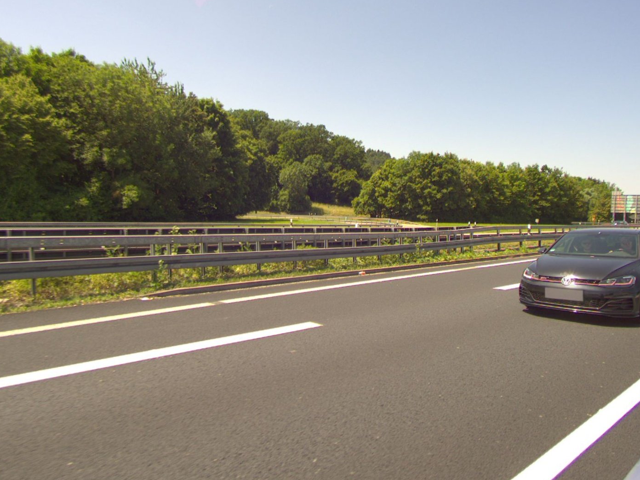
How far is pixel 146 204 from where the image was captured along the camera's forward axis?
135ft

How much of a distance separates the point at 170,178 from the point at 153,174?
335 centimetres

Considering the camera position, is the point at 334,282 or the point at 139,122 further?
the point at 139,122

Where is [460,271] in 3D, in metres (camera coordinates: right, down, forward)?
(4.38, 0.95, 14.54)

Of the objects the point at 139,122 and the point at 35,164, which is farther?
the point at 139,122

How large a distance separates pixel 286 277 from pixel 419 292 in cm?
355

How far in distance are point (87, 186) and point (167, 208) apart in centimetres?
858

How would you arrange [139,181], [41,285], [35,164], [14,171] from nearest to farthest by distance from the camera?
1. [41,285]
2. [14,171]
3. [35,164]
4. [139,181]

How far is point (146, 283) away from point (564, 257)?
26.5 feet

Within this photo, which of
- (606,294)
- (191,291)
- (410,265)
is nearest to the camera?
(606,294)

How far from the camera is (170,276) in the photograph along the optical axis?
34.3 feet

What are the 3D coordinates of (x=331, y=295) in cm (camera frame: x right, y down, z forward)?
(23, 110, 947)

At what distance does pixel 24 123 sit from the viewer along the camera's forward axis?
108 ft

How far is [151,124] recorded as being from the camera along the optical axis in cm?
4002

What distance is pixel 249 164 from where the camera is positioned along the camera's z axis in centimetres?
6435

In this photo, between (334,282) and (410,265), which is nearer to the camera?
(334,282)

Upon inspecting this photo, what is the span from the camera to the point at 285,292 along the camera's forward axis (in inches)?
389

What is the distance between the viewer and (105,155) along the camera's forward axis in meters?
36.3

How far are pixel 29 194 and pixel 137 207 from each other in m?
9.91

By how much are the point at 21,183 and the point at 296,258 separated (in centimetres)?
2804

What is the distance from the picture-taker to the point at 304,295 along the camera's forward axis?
942 cm

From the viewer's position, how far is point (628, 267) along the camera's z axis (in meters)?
7.30

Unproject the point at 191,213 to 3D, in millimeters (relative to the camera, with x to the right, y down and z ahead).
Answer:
(-14571, -2873, 51185)
